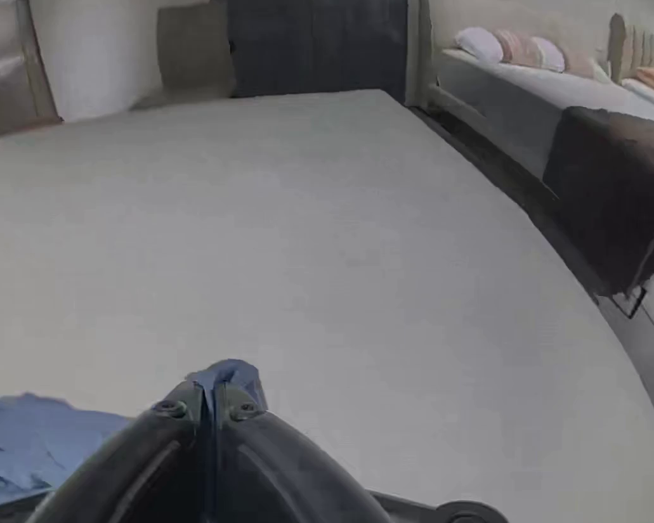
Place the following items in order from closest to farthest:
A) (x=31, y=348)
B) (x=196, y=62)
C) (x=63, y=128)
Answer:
(x=31, y=348)
(x=63, y=128)
(x=196, y=62)

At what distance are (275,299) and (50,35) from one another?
2.758 meters

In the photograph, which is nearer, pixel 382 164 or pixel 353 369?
pixel 353 369

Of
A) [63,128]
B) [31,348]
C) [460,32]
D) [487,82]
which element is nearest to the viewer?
[31,348]

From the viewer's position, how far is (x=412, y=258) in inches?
18.56

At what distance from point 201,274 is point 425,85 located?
2648 mm

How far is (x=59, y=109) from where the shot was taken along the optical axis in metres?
1.997

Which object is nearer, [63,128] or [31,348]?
[31,348]

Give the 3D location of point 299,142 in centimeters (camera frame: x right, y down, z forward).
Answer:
(-5.1, -25.3, 74.8)

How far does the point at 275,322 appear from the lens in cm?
37.5

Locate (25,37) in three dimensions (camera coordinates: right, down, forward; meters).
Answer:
(-1.975, -1.582, 1.518)

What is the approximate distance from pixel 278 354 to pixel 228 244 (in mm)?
190

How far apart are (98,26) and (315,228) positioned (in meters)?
2.507

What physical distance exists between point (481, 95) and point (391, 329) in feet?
6.655

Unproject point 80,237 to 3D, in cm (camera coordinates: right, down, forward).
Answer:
(-37.2, -3.2, 45.7)

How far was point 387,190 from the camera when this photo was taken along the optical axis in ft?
1.977

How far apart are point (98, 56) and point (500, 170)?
2721 mm

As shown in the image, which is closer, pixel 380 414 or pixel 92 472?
pixel 92 472

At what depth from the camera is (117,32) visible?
6.036 ft

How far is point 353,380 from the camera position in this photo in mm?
331

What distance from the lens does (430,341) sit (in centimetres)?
37.2

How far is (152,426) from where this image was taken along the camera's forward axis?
7.8cm

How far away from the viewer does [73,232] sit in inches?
18.25
